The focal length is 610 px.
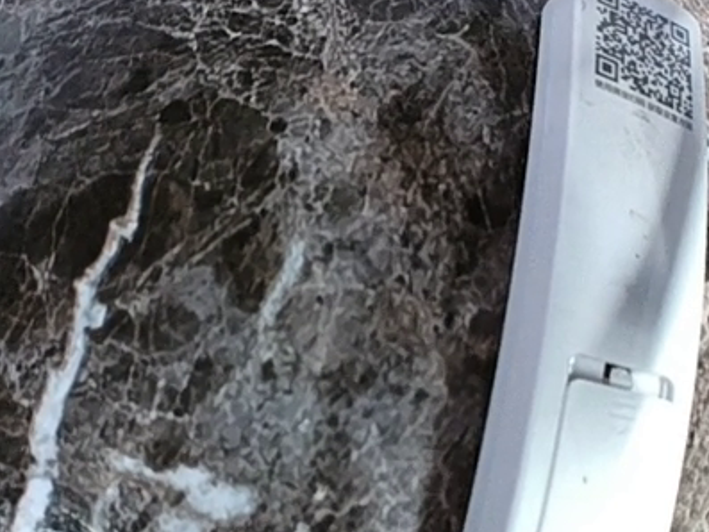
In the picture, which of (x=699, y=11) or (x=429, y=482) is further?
(x=699, y=11)

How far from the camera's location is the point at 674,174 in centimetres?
11.0

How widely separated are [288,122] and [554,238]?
56 mm

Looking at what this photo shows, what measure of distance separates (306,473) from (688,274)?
0.268ft

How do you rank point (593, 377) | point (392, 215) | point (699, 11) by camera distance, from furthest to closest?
point (699, 11)
point (392, 215)
point (593, 377)

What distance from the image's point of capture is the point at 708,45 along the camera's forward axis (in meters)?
0.150

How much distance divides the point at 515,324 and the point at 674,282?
1.26 inches

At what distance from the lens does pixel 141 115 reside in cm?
11.5

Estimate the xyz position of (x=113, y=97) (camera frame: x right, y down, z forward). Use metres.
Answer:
(-0.048, -0.035, 0.115)

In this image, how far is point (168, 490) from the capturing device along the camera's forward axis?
101 millimetres

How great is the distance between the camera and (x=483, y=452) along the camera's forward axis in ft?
0.354

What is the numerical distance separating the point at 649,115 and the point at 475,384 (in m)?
0.065

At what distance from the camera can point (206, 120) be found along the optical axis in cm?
11.7

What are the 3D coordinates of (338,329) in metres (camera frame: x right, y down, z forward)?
(-0.003, 0.012, 0.113)

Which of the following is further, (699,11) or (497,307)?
(699,11)

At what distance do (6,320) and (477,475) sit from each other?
93 mm

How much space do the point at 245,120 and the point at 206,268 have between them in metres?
0.031

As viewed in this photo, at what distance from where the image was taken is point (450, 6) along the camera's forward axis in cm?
13.4

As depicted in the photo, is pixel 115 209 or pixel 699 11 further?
pixel 699 11

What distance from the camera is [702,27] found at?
0.498ft

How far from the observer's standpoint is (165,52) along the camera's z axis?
119 millimetres

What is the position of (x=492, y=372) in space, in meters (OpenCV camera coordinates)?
(0.027, 0.021, 0.117)

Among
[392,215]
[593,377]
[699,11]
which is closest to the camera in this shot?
[593,377]
